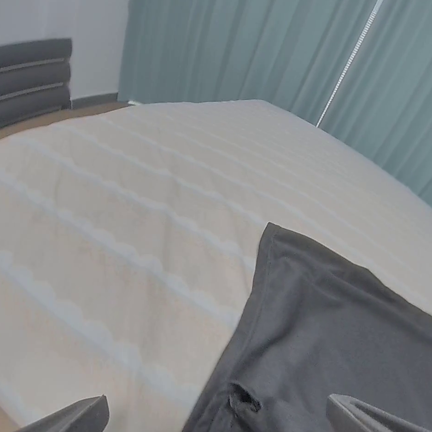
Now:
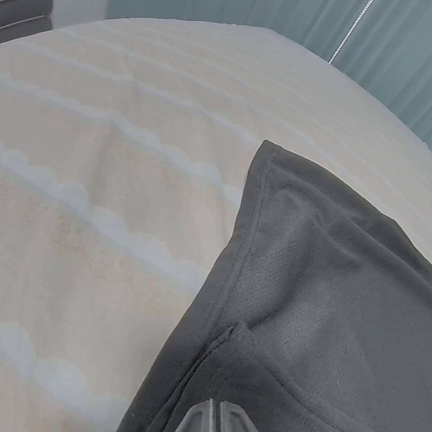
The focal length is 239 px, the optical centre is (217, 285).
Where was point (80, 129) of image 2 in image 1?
[145, 217]
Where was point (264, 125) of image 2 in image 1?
[266, 206]
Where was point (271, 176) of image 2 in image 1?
[274, 248]
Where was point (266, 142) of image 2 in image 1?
[269, 224]
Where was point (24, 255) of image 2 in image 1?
[127, 302]
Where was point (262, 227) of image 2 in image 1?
[270, 283]
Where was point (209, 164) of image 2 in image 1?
[233, 242]
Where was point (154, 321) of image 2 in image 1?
[211, 341]
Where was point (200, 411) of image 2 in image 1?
[246, 383]
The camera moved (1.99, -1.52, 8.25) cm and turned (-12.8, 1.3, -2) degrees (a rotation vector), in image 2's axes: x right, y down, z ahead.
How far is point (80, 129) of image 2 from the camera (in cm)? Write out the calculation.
Match in image 1: (145, 217)
Lens distortion: too large to triangulate
Depth ≈ 14.1 cm
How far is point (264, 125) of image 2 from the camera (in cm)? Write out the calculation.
Match in image 1: (266, 206)
Lens distortion: too large to triangulate
Depth ≈ 22.2 cm
